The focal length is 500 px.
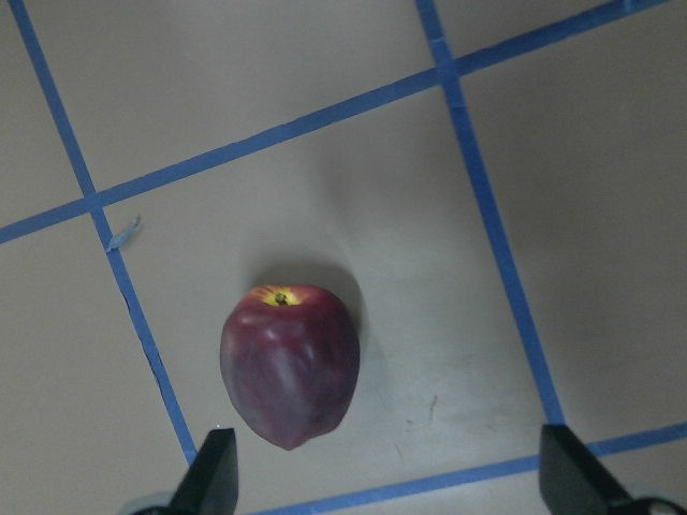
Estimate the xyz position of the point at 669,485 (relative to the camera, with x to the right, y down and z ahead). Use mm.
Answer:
(194, 136, 297)

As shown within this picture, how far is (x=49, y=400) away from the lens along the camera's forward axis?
0.348 meters

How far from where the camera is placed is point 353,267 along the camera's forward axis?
0.301m

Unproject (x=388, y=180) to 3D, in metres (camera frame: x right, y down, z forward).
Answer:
(0.024, -0.046, 0.289)

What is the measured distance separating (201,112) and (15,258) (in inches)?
6.45

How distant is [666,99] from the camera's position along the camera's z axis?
0.261m

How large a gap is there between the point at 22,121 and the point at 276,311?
0.691 ft

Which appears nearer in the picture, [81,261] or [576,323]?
[576,323]

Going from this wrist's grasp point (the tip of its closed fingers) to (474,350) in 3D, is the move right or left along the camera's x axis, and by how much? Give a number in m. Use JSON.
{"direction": "right", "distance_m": 0.065}

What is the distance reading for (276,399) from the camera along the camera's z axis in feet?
0.818

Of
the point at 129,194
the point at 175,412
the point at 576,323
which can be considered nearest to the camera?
the point at 576,323

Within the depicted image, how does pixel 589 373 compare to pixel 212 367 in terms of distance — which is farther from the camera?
pixel 212 367

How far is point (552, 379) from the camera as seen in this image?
0.296 metres

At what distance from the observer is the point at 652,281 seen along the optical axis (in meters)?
0.279

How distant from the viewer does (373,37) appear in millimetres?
274

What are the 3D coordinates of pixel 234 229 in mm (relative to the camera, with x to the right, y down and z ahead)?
(-69, -19, 307)

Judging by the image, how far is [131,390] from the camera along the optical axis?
0.337 m

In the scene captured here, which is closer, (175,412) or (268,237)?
(268,237)

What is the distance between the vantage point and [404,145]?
28.4 cm

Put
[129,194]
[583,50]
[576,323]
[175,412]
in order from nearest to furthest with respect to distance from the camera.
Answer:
1. [583,50]
2. [576,323]
3. [129,194]
4. [175,412]

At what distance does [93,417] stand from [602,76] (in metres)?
0.383

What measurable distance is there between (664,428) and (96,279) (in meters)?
0.363

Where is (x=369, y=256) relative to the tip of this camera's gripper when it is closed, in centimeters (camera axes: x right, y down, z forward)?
(0.2, -5.9, 13.8)

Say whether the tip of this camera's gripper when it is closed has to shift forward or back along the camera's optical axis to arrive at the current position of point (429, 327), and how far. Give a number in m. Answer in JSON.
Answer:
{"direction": "forward", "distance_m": 0.141}

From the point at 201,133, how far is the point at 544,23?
0.200m

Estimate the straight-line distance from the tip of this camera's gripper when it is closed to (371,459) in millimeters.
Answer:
177

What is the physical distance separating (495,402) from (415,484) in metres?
0.075
